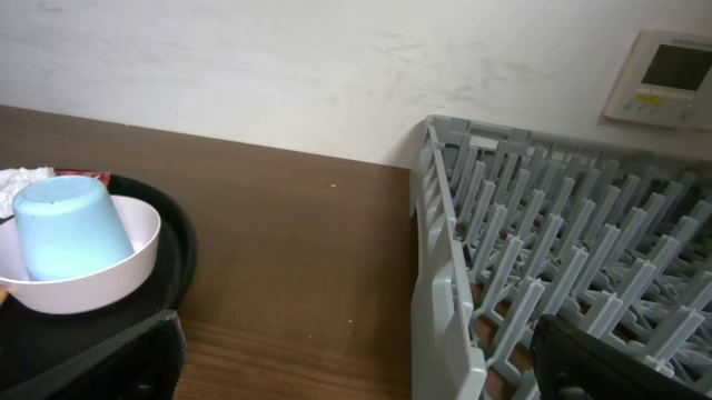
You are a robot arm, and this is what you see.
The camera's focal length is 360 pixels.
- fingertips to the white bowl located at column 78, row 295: 269 millimeters
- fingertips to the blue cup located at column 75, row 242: 263 millimeters
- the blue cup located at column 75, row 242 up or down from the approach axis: down
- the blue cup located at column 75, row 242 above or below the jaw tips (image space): above
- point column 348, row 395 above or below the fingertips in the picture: below
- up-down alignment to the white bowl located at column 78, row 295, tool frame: 105 millimeters down
